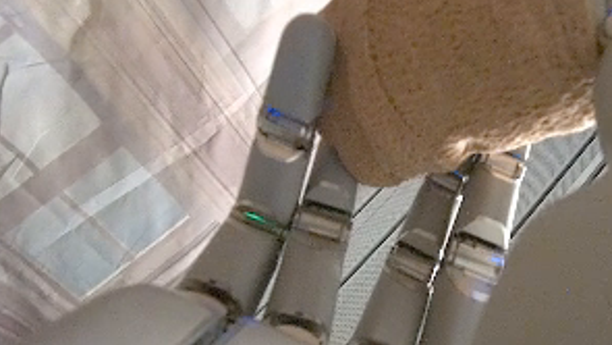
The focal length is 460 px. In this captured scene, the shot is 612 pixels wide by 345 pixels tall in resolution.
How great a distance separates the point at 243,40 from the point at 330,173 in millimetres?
513

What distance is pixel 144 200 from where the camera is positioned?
0.634m

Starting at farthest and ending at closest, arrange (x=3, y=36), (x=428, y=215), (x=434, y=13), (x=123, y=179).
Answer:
(x=123, y=179) > (x=3, y=36) > (x=428, y=215) > (x=434, y=13)

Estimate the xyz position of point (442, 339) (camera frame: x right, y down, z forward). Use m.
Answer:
(0.037, 0.042, 0.116)

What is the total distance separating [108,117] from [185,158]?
3.53 inches

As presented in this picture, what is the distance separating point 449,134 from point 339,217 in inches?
1.44

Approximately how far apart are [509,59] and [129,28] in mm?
554

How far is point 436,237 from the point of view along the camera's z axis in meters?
0.132

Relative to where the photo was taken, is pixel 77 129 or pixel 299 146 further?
pixel 77 129

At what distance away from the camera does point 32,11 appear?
1.842 feet

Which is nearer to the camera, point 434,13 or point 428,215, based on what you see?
point 434,13

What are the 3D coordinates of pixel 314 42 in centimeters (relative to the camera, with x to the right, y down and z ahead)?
(0.3, -2.9, 12.1)

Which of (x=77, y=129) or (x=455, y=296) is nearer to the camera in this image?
(x=455, y=296)

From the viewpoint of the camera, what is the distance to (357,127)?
119mm

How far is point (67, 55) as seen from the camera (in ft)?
1.910

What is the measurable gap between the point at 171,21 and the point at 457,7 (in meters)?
0.534

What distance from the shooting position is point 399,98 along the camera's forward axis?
11.0 centimetres

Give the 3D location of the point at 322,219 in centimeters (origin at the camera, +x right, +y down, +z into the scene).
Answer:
(0.5, 1.2, 12.4)

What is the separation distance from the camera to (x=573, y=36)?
3.36 inches

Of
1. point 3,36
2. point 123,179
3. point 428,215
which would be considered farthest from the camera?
point 123,179

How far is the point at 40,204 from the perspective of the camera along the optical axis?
0.613 metres

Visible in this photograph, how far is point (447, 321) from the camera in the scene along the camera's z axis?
4.66 inches
